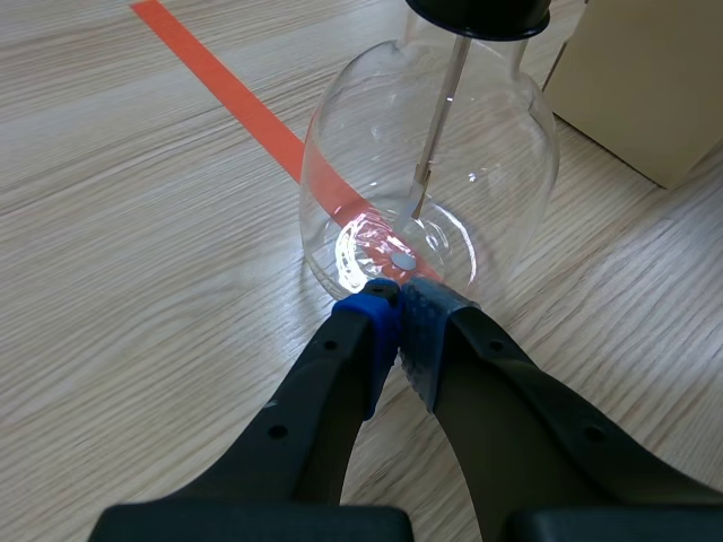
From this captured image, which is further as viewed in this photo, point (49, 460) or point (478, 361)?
point (49, 460)

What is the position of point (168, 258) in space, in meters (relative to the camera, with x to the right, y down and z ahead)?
(-0.088, -0.010, 0.197)

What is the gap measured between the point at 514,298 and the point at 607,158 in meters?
0.13

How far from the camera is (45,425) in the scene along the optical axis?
6.13 inches

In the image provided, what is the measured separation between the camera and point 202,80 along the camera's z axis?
27.0 centimetres

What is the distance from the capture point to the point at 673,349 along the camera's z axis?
19.6 centimetres

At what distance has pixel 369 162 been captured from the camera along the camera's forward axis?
139 mm

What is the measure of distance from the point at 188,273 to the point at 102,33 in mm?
209

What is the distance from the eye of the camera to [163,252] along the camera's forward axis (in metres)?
0.20

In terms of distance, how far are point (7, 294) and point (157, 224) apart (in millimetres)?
65

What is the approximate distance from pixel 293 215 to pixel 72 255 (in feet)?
0.32

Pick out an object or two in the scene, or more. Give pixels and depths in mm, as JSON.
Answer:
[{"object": "thin metal rod", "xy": [435, 134], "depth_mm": 125}]

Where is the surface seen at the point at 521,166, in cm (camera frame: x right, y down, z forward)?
(4.9, -3.6, 14.0)

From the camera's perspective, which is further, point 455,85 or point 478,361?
point 455,85

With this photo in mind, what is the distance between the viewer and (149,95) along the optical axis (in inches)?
10.15

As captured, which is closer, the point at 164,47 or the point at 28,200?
the point at 28,200

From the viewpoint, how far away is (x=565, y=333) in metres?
0.20

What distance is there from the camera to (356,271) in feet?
0.54
